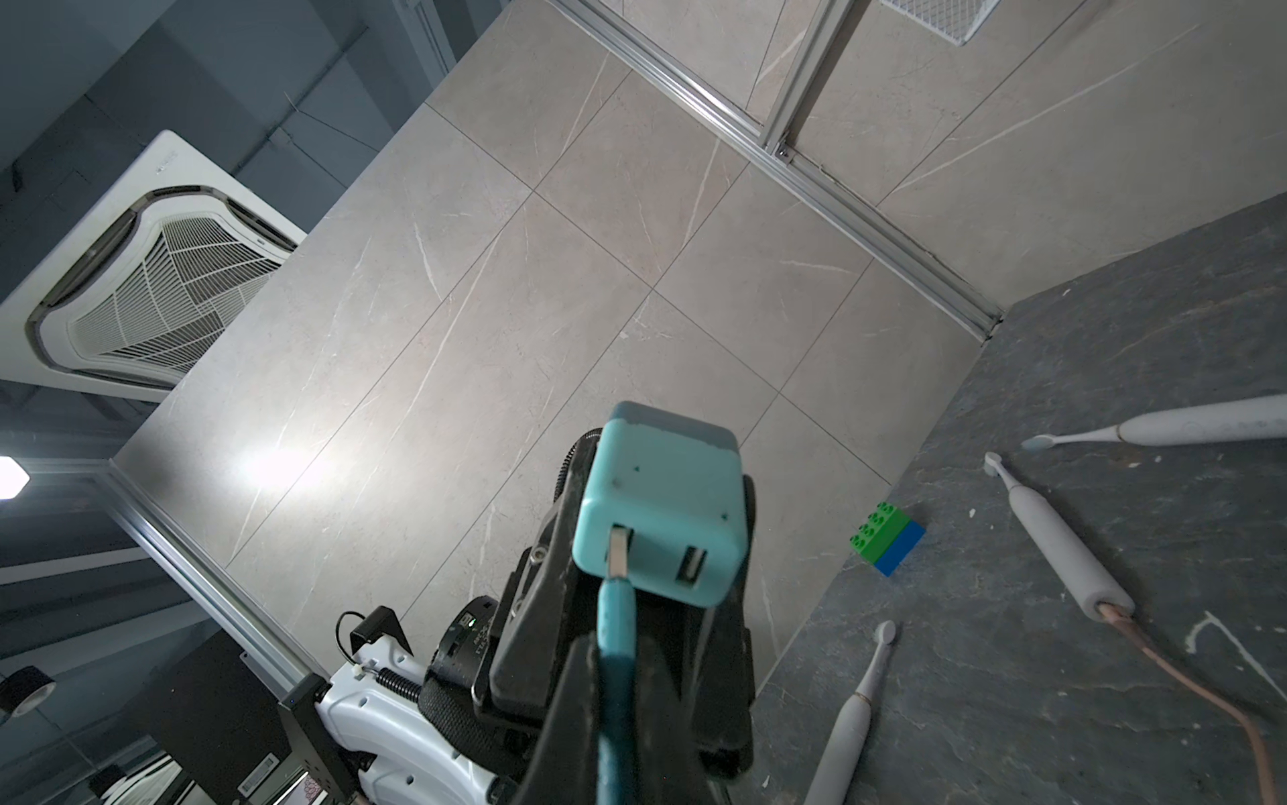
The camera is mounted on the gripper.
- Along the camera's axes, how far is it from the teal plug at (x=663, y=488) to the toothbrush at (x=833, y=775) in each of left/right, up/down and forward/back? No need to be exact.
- right by 17 cm, down by 27 cm and forward by 26 cm
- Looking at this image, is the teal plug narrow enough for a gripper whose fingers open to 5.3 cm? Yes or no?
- yes
